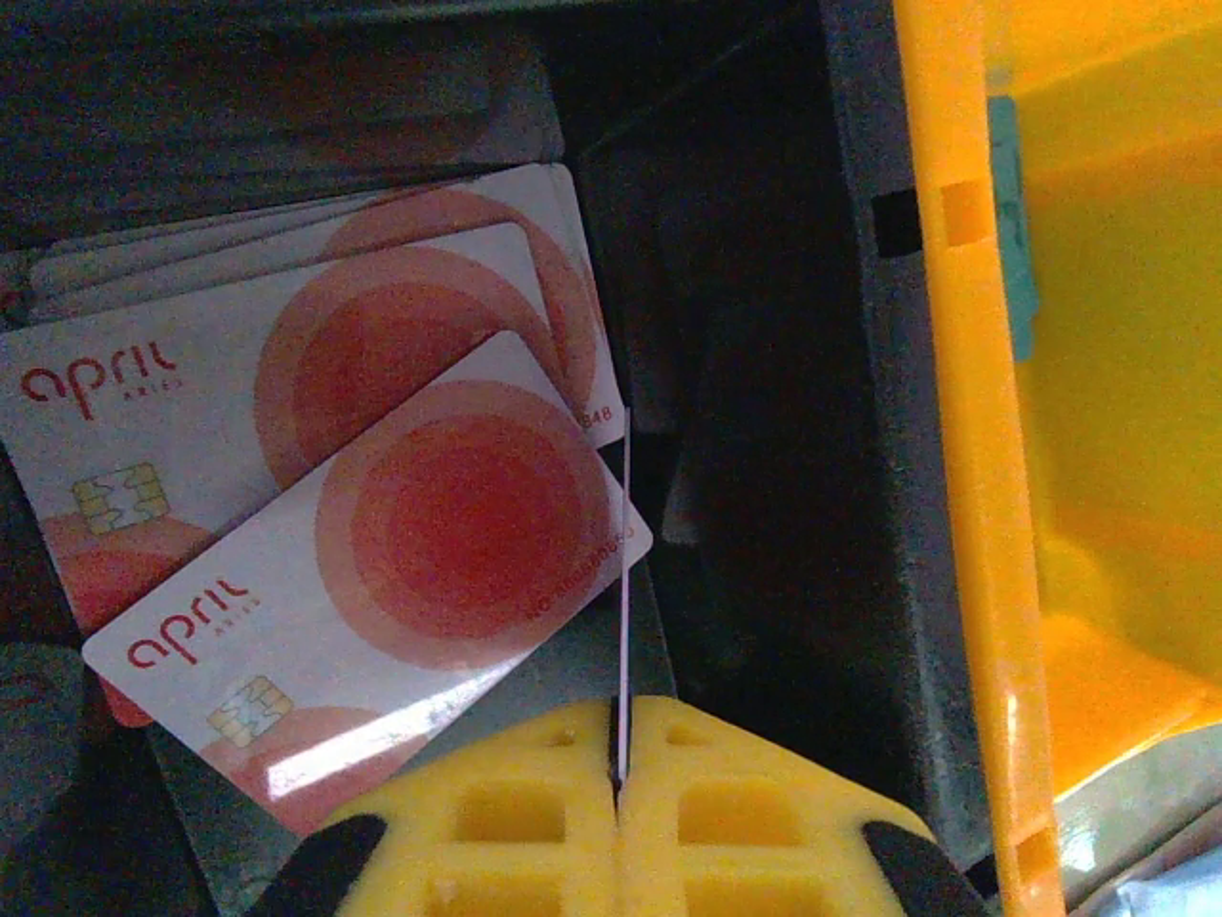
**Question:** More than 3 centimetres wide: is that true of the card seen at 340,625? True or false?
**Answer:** True.

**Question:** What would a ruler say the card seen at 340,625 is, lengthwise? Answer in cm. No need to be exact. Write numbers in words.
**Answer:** Eight centimetres.

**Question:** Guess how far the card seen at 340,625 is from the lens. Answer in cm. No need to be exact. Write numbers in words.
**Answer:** Thirteen centimetres.

